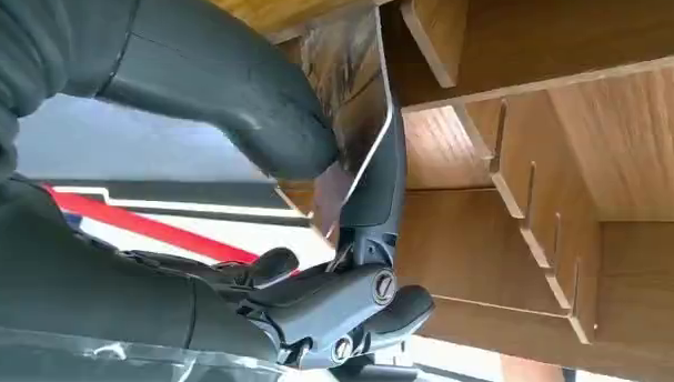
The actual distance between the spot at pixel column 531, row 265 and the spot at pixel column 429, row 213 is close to 66 millimeters.
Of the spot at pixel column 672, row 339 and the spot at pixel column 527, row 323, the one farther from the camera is the spot at pixel column 527, row 323.
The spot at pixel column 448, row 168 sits 264 millimeters from the camera.
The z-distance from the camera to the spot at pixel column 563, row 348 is 242 millimeters.
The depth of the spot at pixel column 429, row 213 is 284 millimeters.
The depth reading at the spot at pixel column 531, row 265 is 241 millimeters.
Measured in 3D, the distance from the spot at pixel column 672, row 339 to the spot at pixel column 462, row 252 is 103 millimeters.
